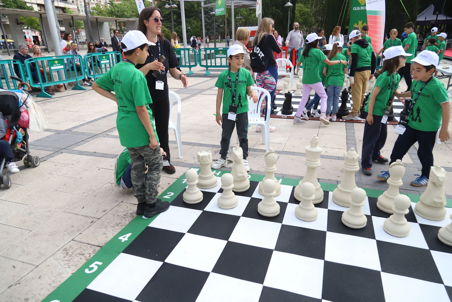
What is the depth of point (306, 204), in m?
2.395
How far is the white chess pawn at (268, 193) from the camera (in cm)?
246.1
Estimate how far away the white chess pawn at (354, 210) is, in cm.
227.9
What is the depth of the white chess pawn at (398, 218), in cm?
216.8
